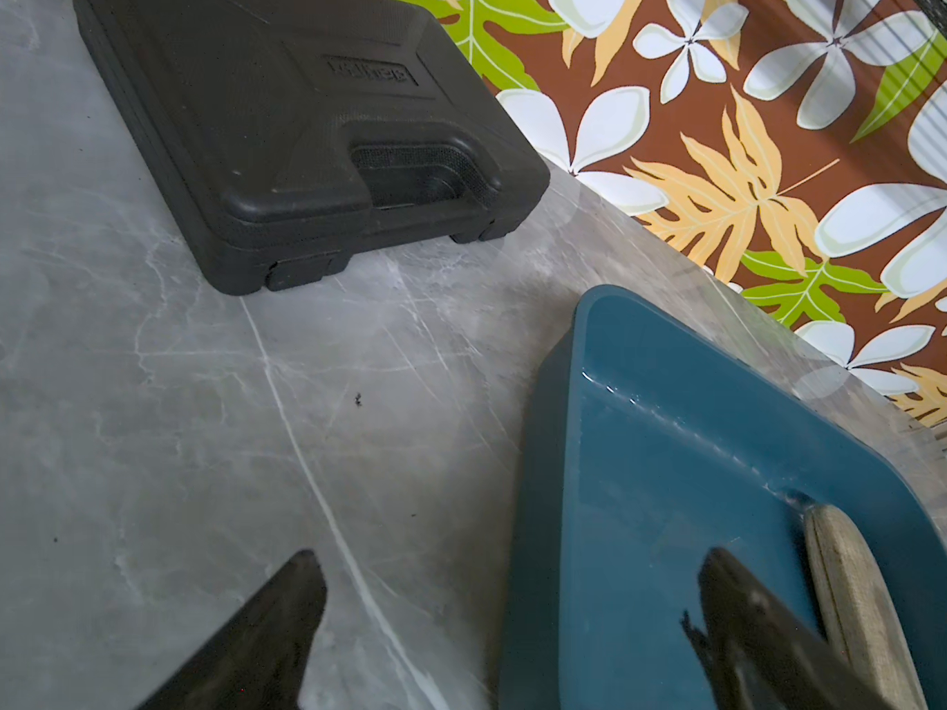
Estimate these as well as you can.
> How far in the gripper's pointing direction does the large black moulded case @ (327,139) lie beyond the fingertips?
About 0.181 m.
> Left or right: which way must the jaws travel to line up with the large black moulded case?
Left.
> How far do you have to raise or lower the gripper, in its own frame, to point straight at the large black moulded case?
Up 0.056 m.
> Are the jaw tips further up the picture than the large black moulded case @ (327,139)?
No.
